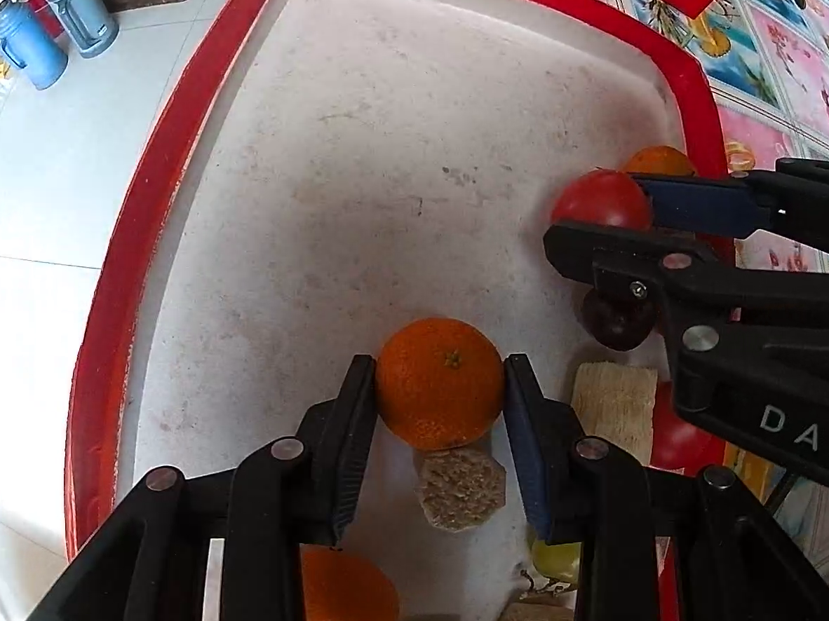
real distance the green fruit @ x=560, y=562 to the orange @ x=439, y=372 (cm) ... 7.6
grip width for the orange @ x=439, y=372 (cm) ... 3.2
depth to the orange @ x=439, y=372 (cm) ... 10.2
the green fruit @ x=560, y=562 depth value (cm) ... 10.5
